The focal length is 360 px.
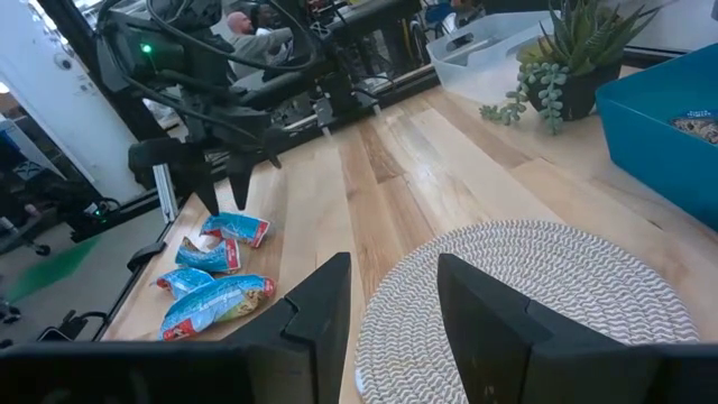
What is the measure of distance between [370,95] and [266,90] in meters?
0.514

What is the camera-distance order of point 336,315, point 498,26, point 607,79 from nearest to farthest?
1. point 336,315
2. point 607,79
3. point 498,26

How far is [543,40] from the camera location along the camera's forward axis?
402mm

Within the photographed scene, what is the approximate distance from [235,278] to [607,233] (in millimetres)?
320

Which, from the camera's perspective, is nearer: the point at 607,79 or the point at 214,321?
the point at 214,321

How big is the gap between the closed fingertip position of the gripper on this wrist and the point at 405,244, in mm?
238

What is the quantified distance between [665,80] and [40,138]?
4.494 metres

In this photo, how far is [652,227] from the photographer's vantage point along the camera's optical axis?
253 mm

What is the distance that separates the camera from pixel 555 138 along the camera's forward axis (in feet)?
1.289

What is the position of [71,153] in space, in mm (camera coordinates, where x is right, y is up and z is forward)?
(-2783, 499, 3463)

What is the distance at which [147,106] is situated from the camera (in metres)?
0.667

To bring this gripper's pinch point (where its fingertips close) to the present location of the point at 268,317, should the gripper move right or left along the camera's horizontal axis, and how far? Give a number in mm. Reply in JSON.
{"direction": "left", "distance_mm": 27}

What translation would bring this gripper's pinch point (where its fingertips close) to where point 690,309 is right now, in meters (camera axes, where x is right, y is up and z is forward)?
(0.170, -0.038, 0.088)

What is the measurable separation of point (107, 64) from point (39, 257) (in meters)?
4.477

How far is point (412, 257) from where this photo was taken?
31.2cm

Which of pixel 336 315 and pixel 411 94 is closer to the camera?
pixel 336 315

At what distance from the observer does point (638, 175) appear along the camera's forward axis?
29.2 centimetres

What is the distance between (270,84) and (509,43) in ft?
2.614

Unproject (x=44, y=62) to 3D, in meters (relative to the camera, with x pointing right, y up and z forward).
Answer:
(-2.968, 1.339, 3.383)

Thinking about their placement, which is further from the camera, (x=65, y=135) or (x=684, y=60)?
(x=65, y=135)

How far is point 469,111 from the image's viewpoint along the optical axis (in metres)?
0.545

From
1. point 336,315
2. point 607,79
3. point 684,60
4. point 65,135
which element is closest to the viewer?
point 336,315

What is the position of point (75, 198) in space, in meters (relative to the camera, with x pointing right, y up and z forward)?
(-0.592, 0.015, 0.749)

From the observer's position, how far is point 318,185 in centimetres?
53.2

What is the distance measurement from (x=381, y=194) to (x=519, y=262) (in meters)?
0.206

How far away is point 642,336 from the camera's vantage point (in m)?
0.191

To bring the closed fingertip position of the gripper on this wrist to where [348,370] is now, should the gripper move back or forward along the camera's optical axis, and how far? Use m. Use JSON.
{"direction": "forward", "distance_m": 0.140}
